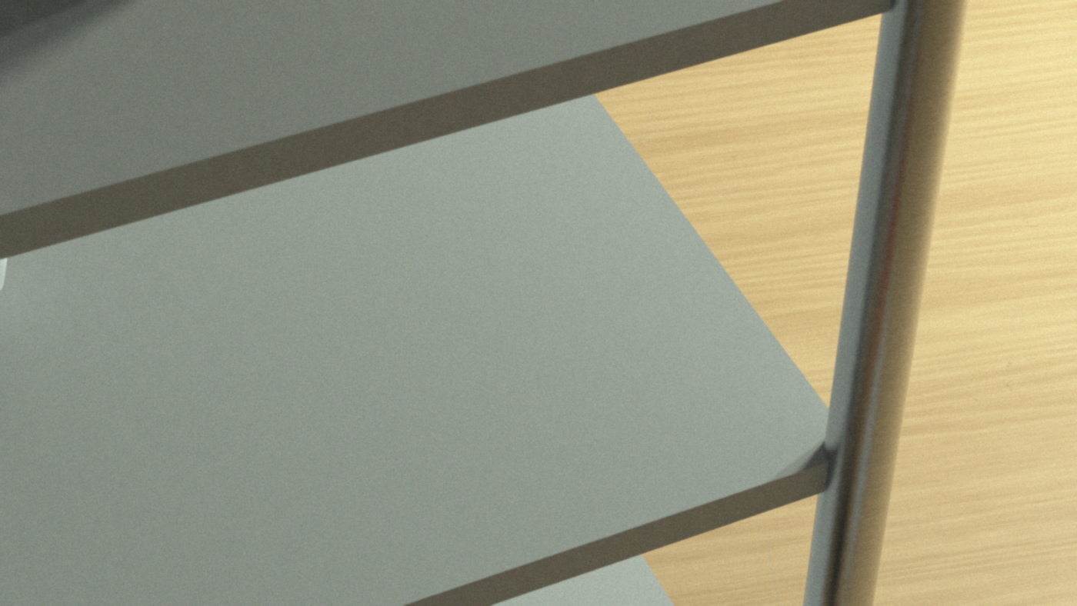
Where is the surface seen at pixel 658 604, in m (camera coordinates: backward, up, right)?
(-0.773, -0.086, 0.034)

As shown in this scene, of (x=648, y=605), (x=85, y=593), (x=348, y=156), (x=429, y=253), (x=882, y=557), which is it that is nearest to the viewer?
(x=348, y=156)

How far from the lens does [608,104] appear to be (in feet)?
3.836

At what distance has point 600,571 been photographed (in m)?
0.781

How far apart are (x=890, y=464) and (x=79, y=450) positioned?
0.606ft

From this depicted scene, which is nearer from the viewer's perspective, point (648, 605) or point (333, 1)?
point (333, 1)

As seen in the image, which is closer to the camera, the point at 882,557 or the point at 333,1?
the point at 333,1

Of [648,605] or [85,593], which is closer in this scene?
[85,593]

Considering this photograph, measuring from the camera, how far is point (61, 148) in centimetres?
48.4

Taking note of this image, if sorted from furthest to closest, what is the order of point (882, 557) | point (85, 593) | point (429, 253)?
point (882, 557) → point (429, 253) → point (85, 593)

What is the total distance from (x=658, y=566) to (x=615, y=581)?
203 millimetres

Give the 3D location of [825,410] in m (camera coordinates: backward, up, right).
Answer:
(-0.635, -0.025, 0.067)

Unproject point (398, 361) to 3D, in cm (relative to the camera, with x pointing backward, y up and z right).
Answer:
(-64.4, -1.4, -3.3)

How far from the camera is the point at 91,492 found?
2.008 ft

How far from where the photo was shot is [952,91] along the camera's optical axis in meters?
0.547

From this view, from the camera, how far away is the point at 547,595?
0.774m

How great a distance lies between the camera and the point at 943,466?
1.018m

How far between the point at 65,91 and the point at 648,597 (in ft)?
1.070

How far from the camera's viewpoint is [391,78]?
1.641ft

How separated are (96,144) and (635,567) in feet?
1.091

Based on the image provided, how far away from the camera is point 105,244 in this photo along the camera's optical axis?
2.204 ft

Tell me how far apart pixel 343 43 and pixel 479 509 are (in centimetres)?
14.2
